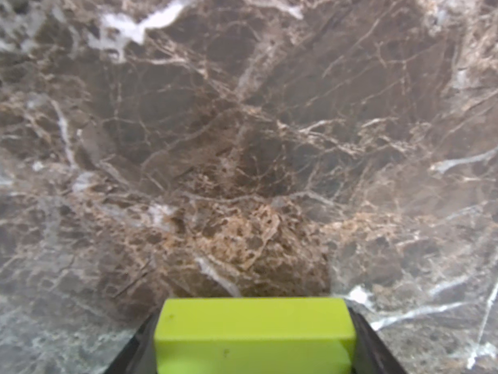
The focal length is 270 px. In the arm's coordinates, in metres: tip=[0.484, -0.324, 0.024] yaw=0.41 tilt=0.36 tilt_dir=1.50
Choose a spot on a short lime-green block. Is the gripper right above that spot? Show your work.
Short lime-green block: at (251, 353)
Where the gripper would land: (252, 330)
Error right in the image ≈ -0.003 m
Error up in the image ≈ 0.003 m
Image right, in the arm's axes = (cos(yaw), sin(yaw)) = (cos(0.41), sin(0.41)) = (0.917, 0.399)
Image up, in the arm's axes = (-sin(yaw), cos(yaw)) = (-0.399, 0.917)
Move = error right × image right + error up × image up = -0.003 × (0.917, 0.399) + 0.003 × (-0.399, 0.917) = (-0.004, 0.002) m
Goal = tip + move = (0.484, -0.324) + (-0.004, 0.002) = (0.480, -0.322) m
Distance to move = √((-0.004)² + 0.002²) = 0.004 m
Lined up (within 0.02 m)? 0.004 < 0.02, so yes
